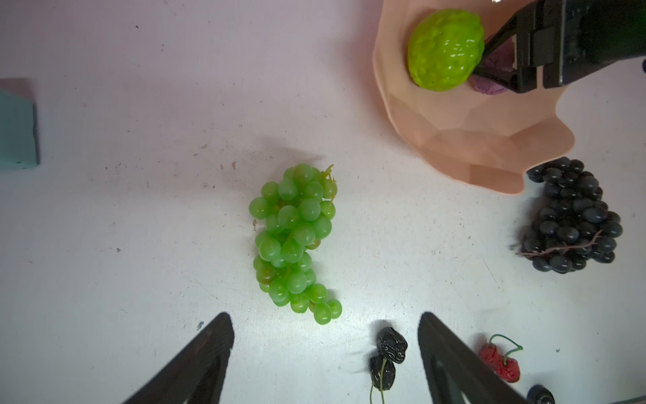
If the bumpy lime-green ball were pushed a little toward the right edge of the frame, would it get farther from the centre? Yes
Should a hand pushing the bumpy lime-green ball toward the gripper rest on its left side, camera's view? No
